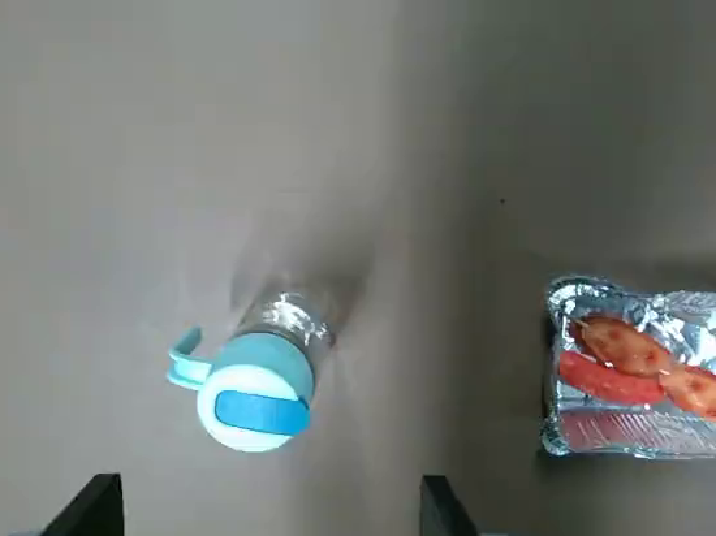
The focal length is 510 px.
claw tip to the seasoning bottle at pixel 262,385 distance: 128 mm
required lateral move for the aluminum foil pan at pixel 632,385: Right
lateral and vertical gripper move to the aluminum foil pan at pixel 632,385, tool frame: 305 mm right; 48 mm down
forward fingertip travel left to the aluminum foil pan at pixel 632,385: 303 mm
